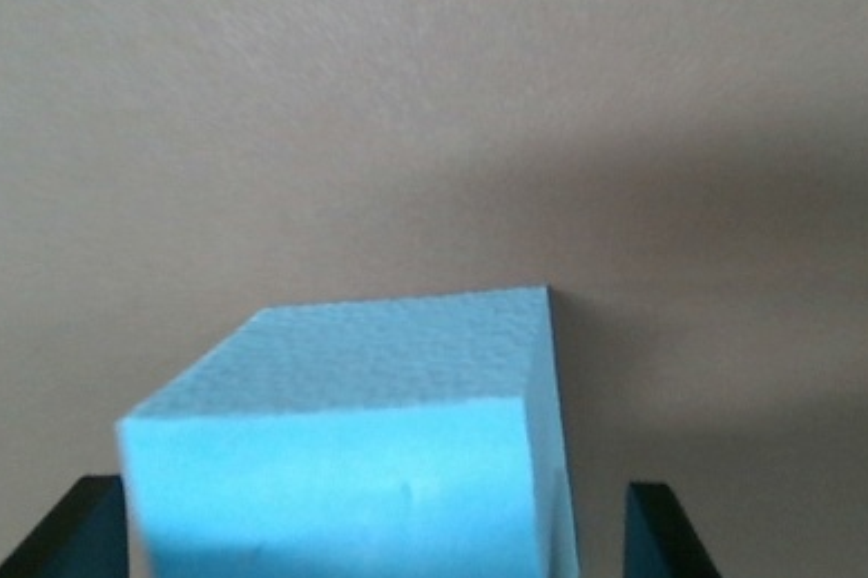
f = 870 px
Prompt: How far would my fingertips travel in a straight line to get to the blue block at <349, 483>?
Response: 5.0 centimetres from the fingertips.

